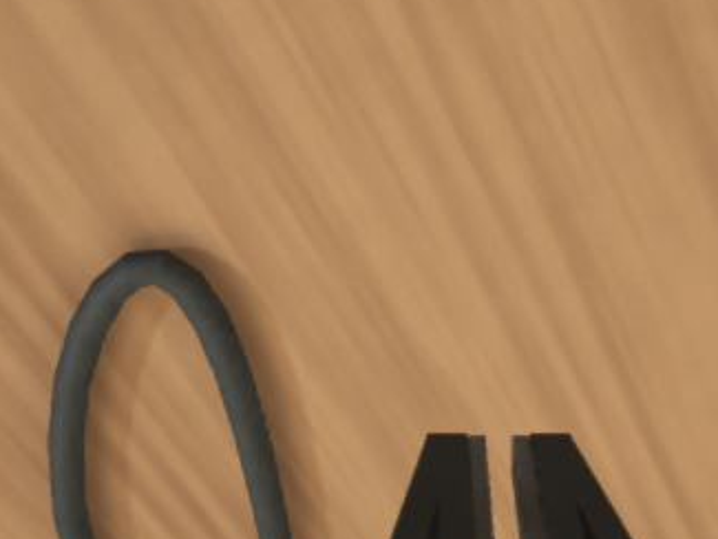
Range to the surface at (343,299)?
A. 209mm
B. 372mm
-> A
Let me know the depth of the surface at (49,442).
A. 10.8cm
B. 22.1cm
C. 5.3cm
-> B
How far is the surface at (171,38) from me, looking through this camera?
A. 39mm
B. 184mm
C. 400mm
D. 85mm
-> B
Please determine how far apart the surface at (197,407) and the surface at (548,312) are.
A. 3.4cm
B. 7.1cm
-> B
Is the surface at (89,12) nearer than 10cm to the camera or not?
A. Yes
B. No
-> B
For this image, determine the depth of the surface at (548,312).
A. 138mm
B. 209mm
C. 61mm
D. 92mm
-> B
